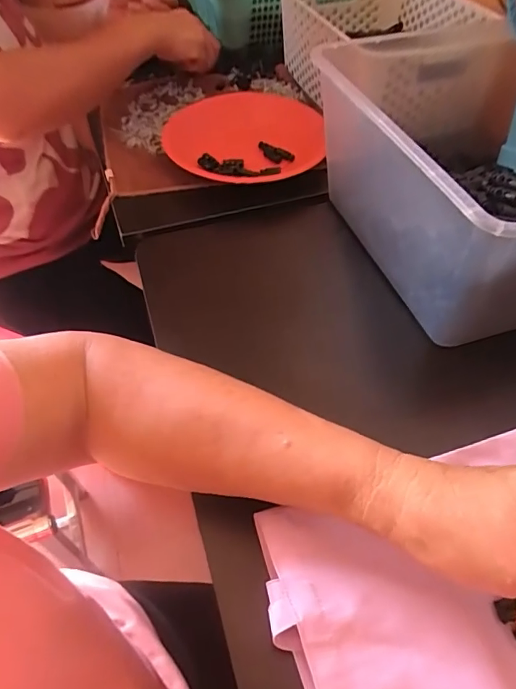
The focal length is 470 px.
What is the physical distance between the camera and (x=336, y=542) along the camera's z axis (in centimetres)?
28.2

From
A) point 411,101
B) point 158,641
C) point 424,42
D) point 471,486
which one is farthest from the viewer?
point 411,101

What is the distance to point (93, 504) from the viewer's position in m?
1.081

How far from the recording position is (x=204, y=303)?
54.7cm

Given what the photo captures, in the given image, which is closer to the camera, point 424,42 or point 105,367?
point 105,367

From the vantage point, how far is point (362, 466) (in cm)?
24.0

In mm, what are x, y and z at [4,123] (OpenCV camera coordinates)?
(-271, -234, 517)

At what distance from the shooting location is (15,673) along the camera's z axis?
21.1 centimetres

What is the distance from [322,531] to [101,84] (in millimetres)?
686

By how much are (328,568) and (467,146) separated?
1.925 ft

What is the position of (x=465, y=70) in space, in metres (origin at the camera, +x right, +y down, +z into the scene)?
(0.237, -0.311, 0.557)

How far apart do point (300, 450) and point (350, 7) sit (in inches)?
30.37

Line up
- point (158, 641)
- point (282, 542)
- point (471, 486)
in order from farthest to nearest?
point (158, 641), point (282, 542), point (471, 486)

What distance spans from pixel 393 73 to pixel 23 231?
0.539 m

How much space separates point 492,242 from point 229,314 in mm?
311

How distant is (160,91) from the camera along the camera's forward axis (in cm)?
70.3

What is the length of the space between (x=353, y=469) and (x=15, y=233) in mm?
653

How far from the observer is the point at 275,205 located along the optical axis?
1.774 feet

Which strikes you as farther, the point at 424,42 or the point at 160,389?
the point at 424,42

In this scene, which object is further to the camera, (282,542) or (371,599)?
(282,542)

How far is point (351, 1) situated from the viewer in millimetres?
753

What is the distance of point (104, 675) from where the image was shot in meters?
0.255

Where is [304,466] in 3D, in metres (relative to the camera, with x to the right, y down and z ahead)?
(0.025, 0.066, 0.251)
